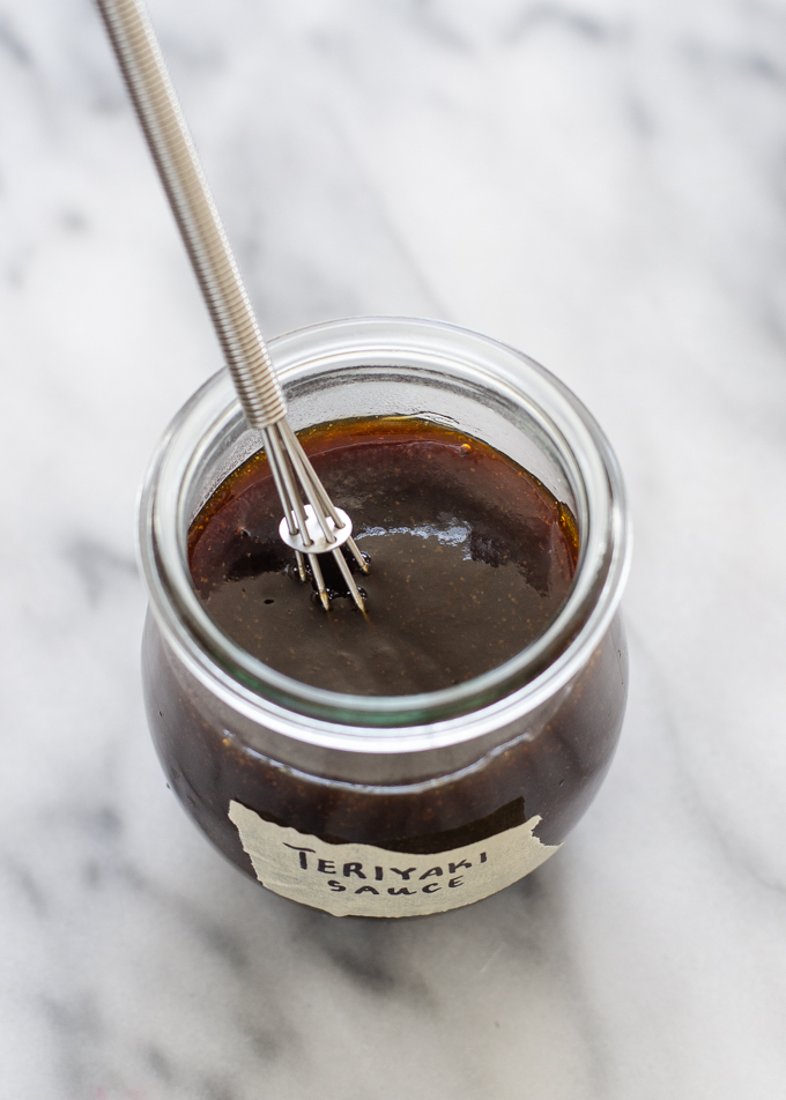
check: width of the small glass jar at (388, 752) < 0.1 m? Yes or no?
=> yes
check: width of the jar rim < 0.04 m? Yes or no?
=> no
wondering how long the paper label is
I need it in m.
=> 0.048 m
Depth of the paper label from the viewer in m?
=> 0.287 m
How much distance separates the camera from the small glass jar at (388, 752) in m?
=> 0.264 m
